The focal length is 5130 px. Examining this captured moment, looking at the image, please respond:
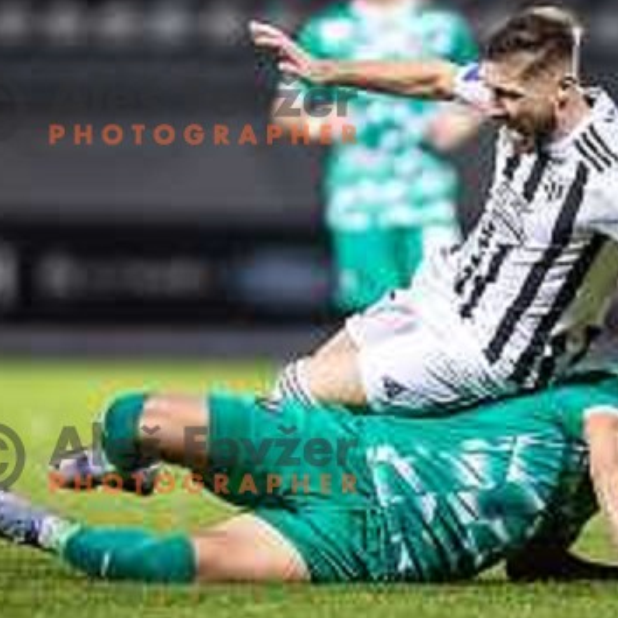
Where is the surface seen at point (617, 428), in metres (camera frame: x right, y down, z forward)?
(0.68, 0.27, 11.40)

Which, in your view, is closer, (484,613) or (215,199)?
(484,613)

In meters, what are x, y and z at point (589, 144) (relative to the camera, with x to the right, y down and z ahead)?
(0.62, -0.36, 11.35)

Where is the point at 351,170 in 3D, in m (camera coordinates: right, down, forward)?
(0.13, -0.43, 15.76)

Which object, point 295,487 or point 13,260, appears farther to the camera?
point 13,260

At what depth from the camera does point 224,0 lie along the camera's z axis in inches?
586

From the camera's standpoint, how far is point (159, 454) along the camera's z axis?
11558 mm

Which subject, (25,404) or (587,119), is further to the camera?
(25,404)

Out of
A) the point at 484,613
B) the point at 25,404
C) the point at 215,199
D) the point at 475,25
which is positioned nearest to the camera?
the point at 484,613

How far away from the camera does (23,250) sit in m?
17.7

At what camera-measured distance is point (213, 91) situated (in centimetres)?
1526

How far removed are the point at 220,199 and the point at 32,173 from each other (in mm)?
2615

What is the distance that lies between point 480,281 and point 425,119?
135 inches

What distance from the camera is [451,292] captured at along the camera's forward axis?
39.1 feet

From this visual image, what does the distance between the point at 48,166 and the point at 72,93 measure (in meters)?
0.38

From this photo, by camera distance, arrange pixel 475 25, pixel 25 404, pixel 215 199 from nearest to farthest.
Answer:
1. pixel 475 25
2. pixel 215 199
3. pixel 25 404

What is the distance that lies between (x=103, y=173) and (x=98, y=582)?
3.26 metres

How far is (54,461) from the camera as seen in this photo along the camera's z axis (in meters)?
13.2

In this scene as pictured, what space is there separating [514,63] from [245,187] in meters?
5.33

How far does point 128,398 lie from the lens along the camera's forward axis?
11519 millimetres

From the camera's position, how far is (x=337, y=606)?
1118 centimetres

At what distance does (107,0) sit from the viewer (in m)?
15.1

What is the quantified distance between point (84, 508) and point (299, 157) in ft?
13.8
